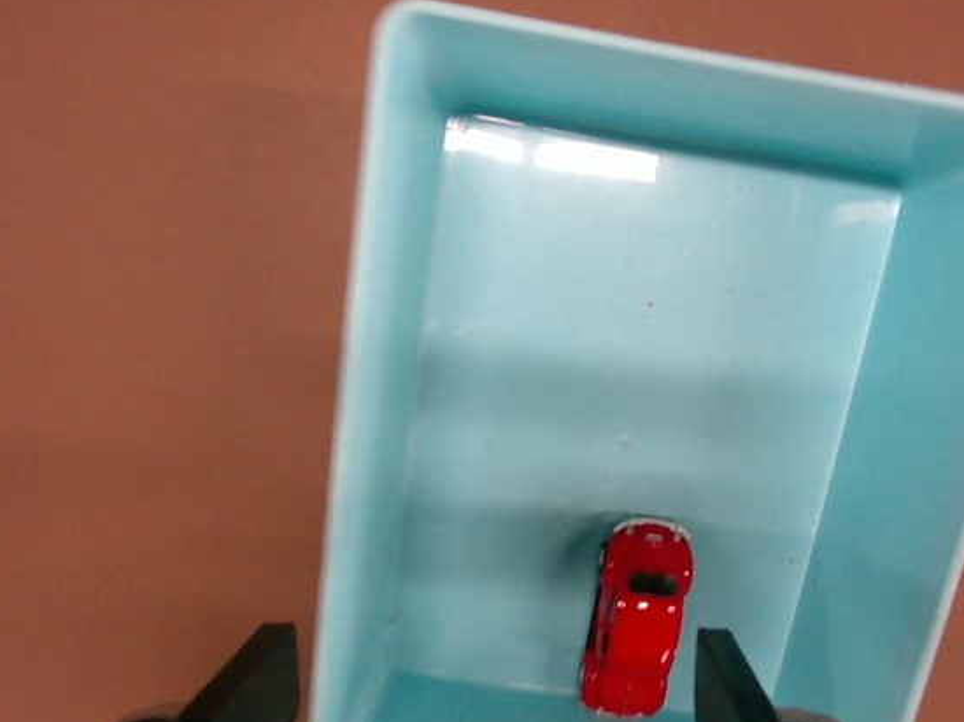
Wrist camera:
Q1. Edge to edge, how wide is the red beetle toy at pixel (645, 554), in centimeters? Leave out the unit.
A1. 4.3

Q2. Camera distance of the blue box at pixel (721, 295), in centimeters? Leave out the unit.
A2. 33.5

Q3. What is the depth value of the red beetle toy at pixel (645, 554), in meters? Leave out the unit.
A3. 0.331

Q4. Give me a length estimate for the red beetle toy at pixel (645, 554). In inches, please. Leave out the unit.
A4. 4.0

